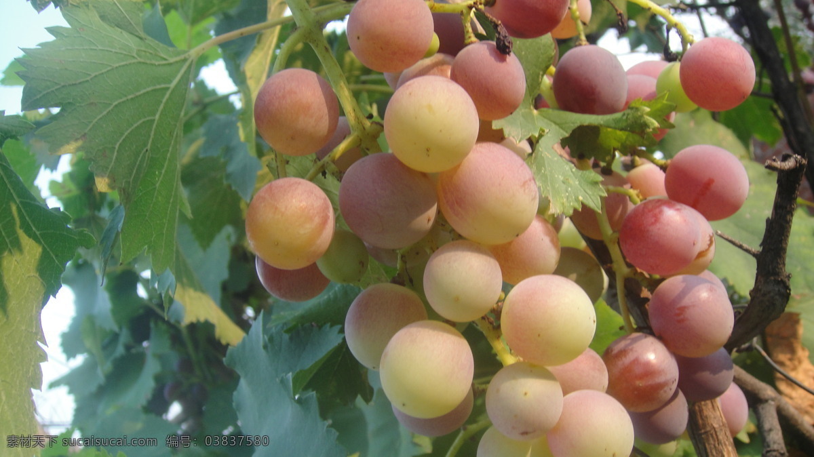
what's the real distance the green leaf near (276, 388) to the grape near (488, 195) It's about 98mm.
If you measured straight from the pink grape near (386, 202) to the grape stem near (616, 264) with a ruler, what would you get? roughly 78mm
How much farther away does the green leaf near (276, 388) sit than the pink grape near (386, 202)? by 59mm
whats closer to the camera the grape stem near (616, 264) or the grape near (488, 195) That would be the grape.
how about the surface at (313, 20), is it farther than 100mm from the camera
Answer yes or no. yes
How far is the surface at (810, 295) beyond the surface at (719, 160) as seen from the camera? Estimated 94mm.
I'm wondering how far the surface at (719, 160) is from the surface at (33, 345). That's roughly 189mm.
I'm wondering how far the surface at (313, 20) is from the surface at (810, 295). Close to 225mm.
